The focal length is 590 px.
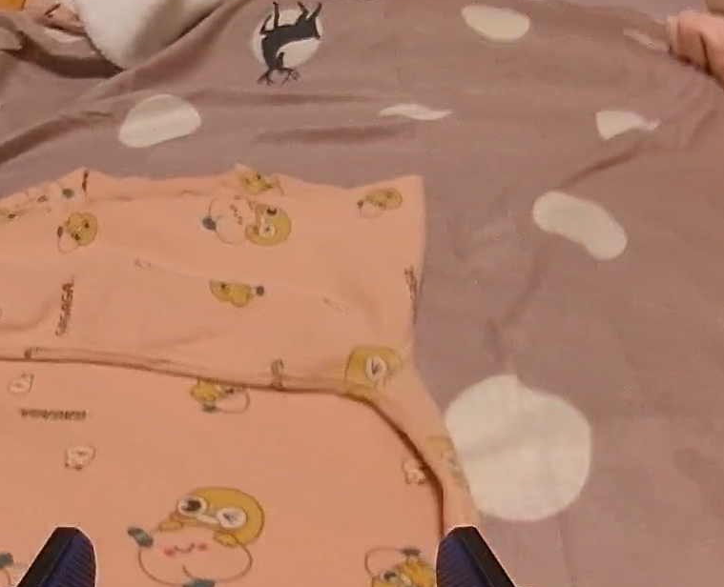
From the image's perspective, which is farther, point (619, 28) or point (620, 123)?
point (619, 28)

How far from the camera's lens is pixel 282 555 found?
0.601ft

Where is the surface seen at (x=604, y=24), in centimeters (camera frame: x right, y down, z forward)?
(27.2, -30.1, 56.3)

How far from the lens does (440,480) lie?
0.207 m

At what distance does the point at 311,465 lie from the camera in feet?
0.697

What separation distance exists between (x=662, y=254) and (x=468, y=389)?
0.619 feet

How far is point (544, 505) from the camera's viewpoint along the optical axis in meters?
0.205

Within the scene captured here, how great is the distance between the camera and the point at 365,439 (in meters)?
0.223

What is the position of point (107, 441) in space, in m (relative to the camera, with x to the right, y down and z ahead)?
(-0.100, 0.057, 0.211)

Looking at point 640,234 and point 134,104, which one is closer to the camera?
point 640,234

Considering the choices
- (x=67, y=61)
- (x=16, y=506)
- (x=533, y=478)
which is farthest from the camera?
(x=67, y=61)

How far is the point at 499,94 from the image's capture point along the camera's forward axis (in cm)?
48.1

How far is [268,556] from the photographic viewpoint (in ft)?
0.597

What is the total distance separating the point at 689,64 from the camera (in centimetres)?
51.5

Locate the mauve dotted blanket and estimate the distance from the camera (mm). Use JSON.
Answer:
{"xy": [703, 319], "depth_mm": 299}

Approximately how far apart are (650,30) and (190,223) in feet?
1.901

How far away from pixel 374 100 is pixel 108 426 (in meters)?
0.347

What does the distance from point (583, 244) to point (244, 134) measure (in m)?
0.245
